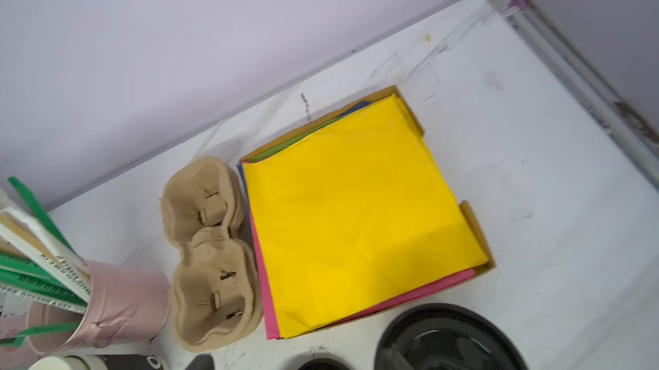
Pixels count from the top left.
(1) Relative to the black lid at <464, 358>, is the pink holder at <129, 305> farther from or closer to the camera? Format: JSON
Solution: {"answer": "farther"}
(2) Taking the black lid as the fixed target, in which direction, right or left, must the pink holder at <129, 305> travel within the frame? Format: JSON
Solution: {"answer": "right"}
